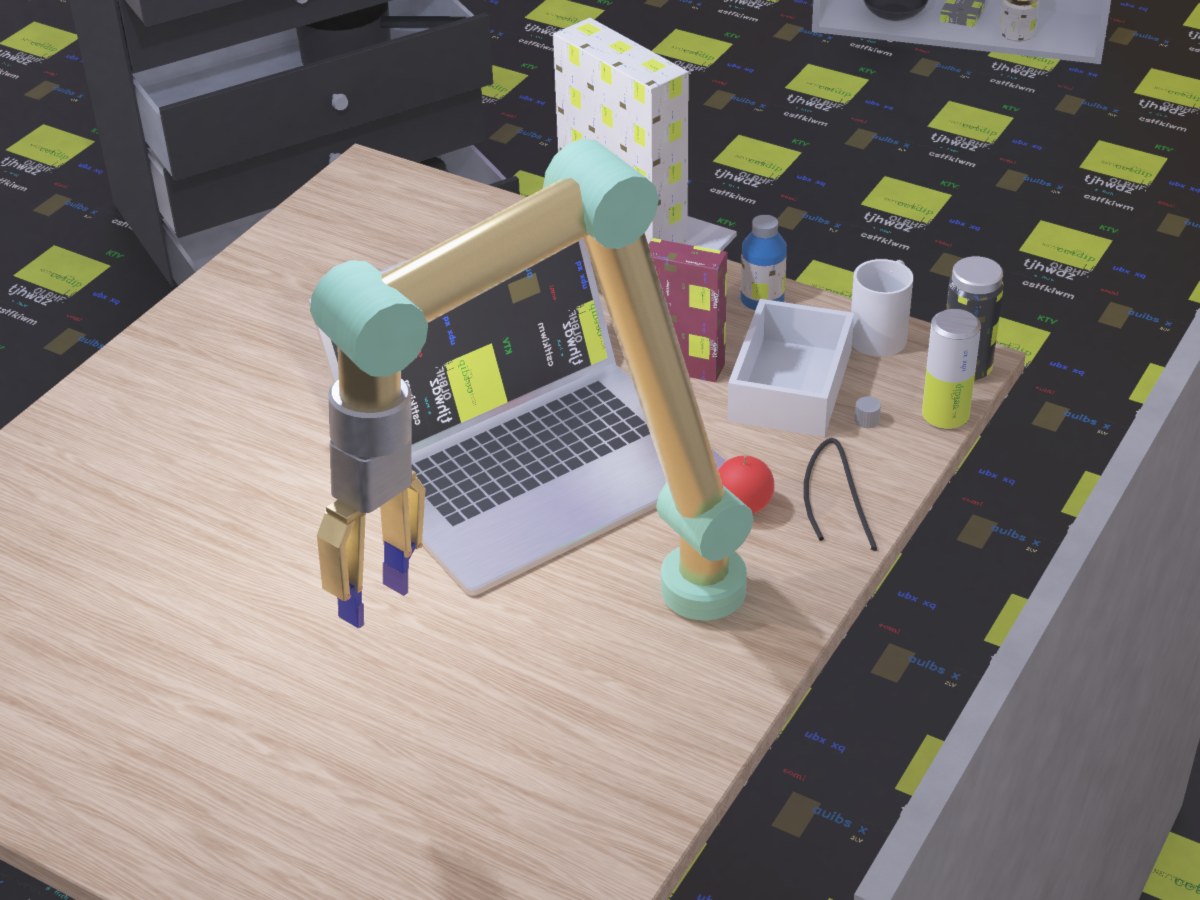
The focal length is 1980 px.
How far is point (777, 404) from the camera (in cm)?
219.8
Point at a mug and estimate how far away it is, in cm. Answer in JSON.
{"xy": [881, 307], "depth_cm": 227.0}
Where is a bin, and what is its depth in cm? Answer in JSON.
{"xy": [790, 367], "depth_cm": 230.0}
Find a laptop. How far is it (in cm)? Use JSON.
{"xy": [524, 425], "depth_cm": 221.8}
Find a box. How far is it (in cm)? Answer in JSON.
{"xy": [695, 302], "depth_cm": 222.1}
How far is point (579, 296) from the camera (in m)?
2.255
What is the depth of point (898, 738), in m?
2.738
